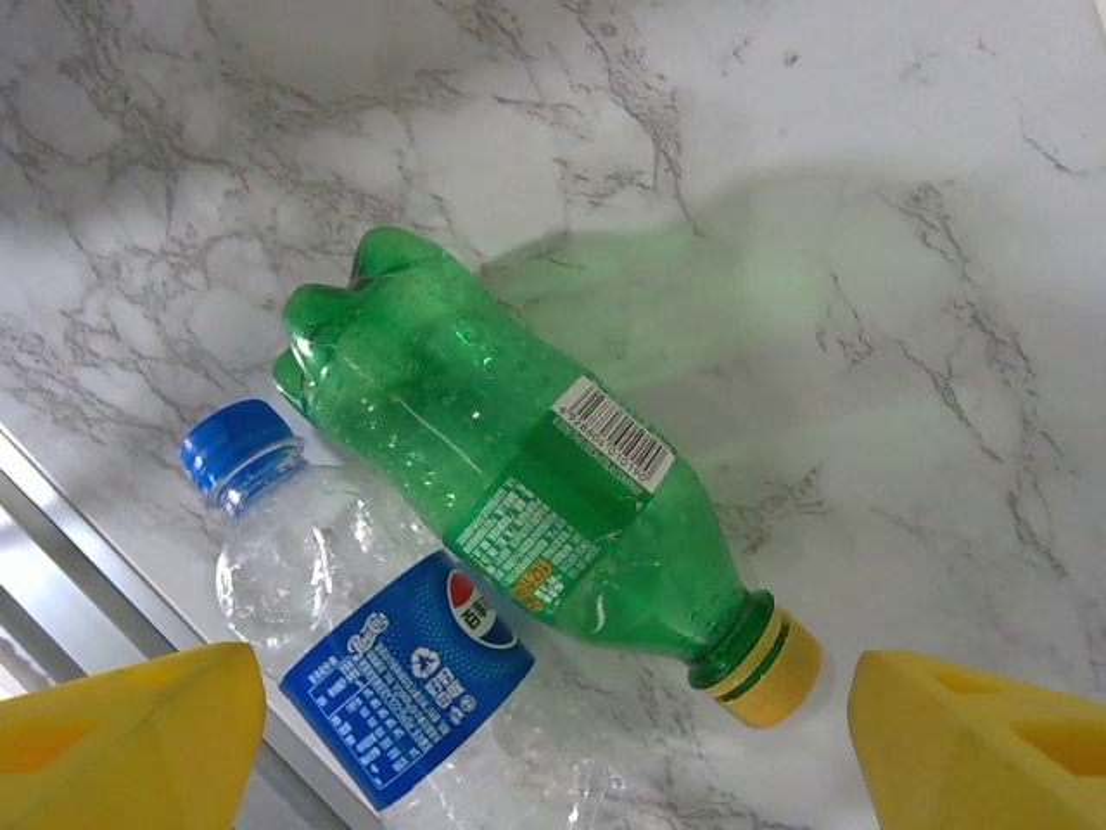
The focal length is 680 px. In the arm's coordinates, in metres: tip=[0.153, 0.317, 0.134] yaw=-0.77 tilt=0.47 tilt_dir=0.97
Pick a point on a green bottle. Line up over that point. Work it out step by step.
Green bottle: at (519, 485)
Spot straight below the gripper: (581, 585)
Error right in the picture: about -0.014 m
Error up in the picture: about 0.024 m
Picture right, in the arm's axes = (cos(yaw), sin(yaw)) = (cos(-0.77), sin(-0.77)) = (0.718, -0.696)
Picture up, in the arm's axes = (-sin(yaw), cos(yaw)) = (0.696, 0.718)
Move = error right * picture right + error up * picture up = -0.014 * (0.718, -0.696) + 0.024 * (0.696, 0.718) = (0.007, 0.027) m
Goal = tip + move = (0.153, 0.317) + (0.007, 0.027) = (0.160, 0.344) m
Length of the move = sqrt(0.007^2 + 0.027^2) = 0.028 m
Lined up before moving (within 0.02 m)? 0.028 >= 0.02, so no
